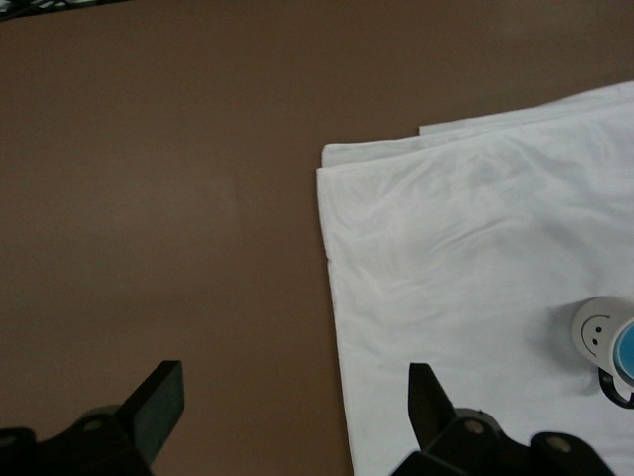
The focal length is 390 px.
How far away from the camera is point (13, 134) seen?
495 millimetres

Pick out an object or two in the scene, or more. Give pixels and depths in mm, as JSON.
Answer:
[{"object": "mug", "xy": [594, 332], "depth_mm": 444}, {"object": "cloth", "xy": [475, 258], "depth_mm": 488}]

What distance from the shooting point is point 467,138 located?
0.471 m

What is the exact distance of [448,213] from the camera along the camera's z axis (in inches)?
18.97

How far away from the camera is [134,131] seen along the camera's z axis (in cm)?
49.0

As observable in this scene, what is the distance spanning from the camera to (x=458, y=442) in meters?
0.098

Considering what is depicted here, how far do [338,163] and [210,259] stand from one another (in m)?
0.209

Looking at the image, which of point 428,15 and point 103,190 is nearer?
point 428,15

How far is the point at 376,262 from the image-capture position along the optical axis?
494mm

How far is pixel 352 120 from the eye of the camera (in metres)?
0.480

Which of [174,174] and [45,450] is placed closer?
[45,450]

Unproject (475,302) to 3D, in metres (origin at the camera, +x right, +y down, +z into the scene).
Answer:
(0.202, 0.078, 0.495)

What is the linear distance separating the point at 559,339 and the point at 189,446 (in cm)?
52.7

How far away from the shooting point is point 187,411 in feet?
1.762

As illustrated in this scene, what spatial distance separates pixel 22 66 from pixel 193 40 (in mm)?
223

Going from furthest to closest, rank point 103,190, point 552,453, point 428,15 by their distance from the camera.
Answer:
point 103,190 → point 428,15 → point 552,453

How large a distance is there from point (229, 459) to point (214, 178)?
39.7 cm

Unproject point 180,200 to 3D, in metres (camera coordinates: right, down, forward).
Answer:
(-0.182, -0.054, 0.499)
